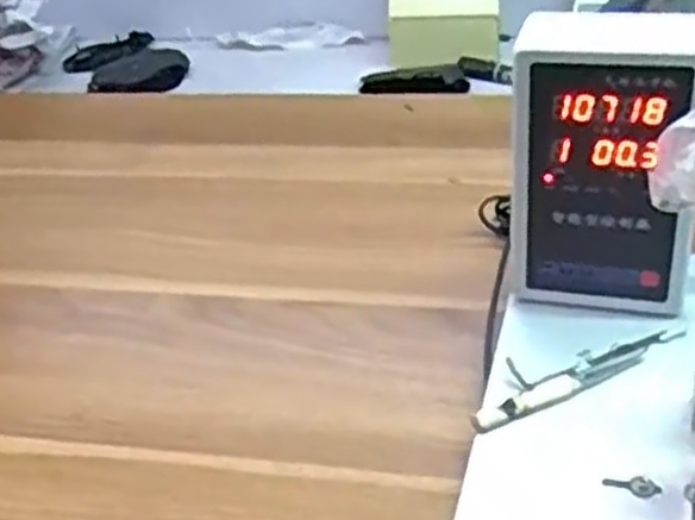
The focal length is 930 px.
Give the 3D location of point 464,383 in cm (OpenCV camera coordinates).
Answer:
(7.4, 7.8, 59.0)

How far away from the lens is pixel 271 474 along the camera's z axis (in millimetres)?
545

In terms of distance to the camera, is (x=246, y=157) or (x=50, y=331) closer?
(x=50, y=331)

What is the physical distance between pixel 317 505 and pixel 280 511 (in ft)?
0.070

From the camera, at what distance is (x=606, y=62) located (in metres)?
0.515

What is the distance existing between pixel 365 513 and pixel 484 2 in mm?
691

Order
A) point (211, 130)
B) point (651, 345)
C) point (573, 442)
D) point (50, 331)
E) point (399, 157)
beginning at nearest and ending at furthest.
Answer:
point (573, 442)
point (651, 345)
point (50, 331)
point (399, 157)
point (211, 130)

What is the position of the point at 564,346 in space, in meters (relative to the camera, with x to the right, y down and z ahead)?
(0.133, 0.053, 0.573)

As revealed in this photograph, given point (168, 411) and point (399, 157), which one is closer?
point (168, 411)

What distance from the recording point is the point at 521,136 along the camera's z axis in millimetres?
559

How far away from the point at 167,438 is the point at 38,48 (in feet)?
2.252

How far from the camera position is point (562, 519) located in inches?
18.39

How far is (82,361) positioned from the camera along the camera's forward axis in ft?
2.079

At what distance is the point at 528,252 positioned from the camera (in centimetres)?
59.8

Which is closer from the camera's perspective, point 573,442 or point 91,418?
point 573,442

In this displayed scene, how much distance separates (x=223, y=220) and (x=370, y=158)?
0.150 m

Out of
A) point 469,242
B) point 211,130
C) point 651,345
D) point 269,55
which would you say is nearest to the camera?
point 651,345

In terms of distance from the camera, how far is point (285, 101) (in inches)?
38.44

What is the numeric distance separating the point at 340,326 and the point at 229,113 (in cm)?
38.4

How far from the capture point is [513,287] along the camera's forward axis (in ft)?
2.036

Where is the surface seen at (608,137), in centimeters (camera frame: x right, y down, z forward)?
(15.2, -7.1, 54.2)

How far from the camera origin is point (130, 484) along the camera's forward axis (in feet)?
1.792

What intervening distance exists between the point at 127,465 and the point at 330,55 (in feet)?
2.380
